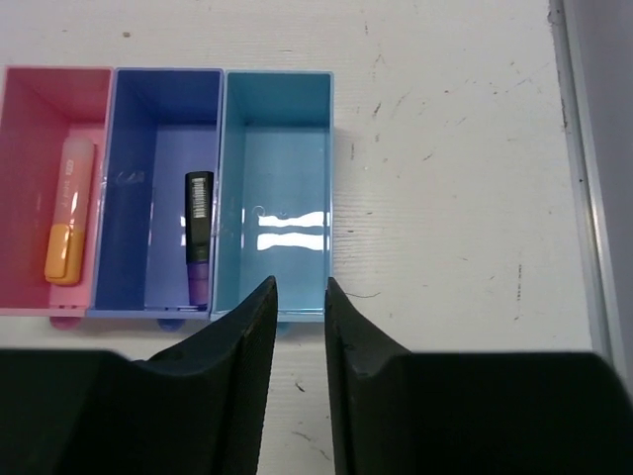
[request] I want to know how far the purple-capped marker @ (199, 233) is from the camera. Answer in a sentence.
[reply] I'd say 29.3 centimeters.
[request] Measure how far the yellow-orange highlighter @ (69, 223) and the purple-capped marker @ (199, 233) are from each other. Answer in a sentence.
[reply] They're about 10.3 centimeters apart.
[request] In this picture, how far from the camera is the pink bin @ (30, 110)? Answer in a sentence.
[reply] The depth is 27.8 centimeters.
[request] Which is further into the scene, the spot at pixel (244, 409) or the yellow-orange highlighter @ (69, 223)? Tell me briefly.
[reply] The yellow-orange highlighter @ (69, 223).
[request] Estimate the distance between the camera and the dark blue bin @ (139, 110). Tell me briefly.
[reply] Roughly 29.2 centimeters from the viewpoint.
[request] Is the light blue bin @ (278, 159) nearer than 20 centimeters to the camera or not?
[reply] No.
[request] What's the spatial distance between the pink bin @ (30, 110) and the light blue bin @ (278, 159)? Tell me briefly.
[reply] Around 18.4 centimeters.
